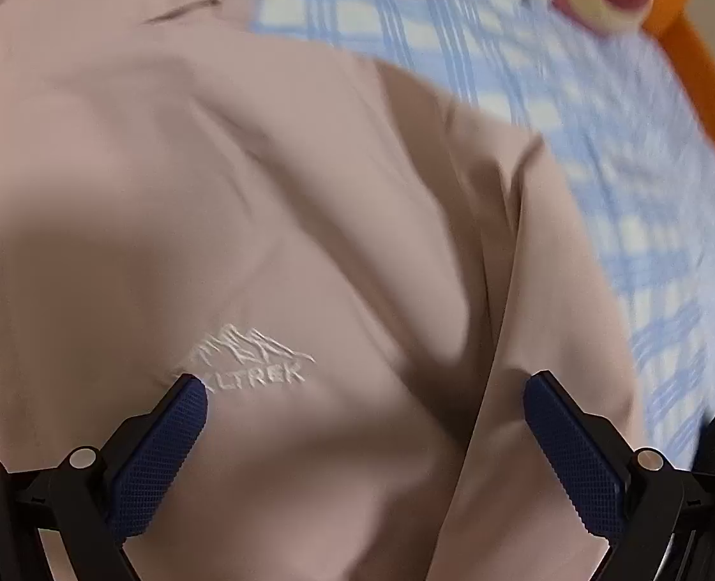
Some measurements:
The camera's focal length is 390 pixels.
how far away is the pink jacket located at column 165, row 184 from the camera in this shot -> That's 11.4 cm.
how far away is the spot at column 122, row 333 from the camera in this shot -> That's 10.3 cm.
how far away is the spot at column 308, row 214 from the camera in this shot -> That's 12.7 cm.
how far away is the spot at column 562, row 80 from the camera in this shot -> That's 31.2 cm.
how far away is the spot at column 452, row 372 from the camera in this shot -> That's 13.7 cm.
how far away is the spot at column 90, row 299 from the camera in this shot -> That's 10.0 cm.
